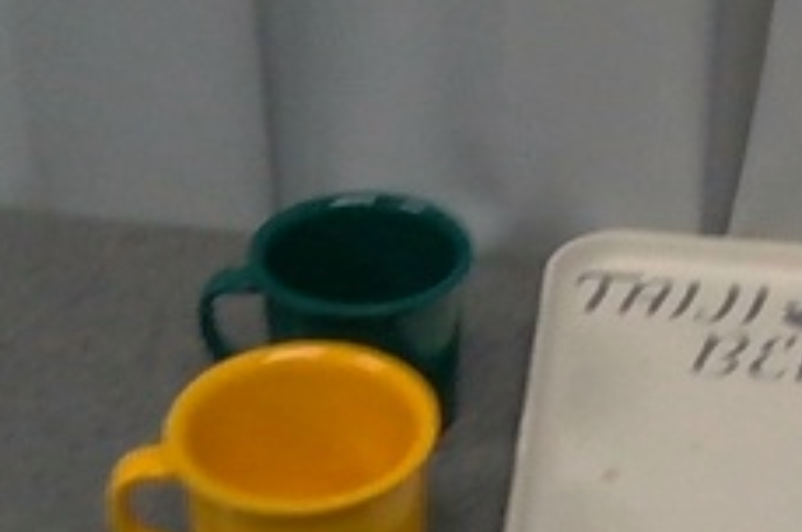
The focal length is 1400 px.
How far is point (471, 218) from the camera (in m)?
0.622
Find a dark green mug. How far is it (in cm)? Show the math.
Position in the image: (348, 267)
Edges: (246, 259), (459, 317)
Apparent size = sqrt((459 - 246)**2 + (317 - 259)**2) = 221 px
Actual size ~ 7.5 cm
Distance = focal length * actual size / apparent size = 1400 * 7.5 / 221 = 47.5 cm
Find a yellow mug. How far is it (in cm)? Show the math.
Position in the image: (299, 442)
Edges: (113, 476), (426, 510)
Apparent size = sqrt((426 - 113)**2 + (510 - 476)**2) = 315 px
Actual size ~ 9.1 cm
Distance = focal length * actual size / apparent size = 1400 * 9.1 / 315 = 40.4 cm
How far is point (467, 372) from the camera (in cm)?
54.8
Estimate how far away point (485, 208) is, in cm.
61.9
